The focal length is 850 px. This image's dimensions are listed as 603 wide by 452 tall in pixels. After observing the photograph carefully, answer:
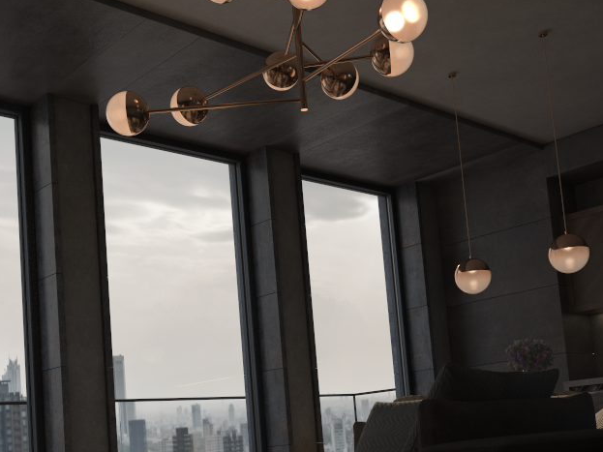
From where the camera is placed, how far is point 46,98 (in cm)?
573

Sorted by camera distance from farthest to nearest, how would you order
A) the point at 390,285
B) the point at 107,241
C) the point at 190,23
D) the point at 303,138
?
the point at 390,285 > the point at 303,138 > the point at 107,241 > the point at 190,23

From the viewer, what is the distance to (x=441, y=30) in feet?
18.1

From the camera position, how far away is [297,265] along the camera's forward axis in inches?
276

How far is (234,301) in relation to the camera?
680cm

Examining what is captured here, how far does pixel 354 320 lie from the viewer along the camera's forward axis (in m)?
7.74

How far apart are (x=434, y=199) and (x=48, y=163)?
4.15m

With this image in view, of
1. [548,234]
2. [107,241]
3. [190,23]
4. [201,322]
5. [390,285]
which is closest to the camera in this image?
[190,23]

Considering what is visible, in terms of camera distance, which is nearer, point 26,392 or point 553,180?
point 26,392

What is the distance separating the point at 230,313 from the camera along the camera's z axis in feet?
22.1

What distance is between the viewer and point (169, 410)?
6.11 meters

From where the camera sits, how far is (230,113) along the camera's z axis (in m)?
6.35

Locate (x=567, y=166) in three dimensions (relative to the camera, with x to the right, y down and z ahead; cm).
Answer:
(229, -49, 759)

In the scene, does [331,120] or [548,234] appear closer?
[331,120]

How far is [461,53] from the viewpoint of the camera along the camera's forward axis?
5.86 metres

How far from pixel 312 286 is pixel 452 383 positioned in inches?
208

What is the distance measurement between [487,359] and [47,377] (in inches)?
165

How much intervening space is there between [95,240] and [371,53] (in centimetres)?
264

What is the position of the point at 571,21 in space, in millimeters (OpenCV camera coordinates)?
(1661, -1238, 5568)

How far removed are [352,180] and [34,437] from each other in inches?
156

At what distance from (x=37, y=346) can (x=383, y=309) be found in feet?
11.8

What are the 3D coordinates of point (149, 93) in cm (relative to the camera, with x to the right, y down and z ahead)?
(-102, -88, 589)

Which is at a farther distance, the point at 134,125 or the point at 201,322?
the point at 201,322
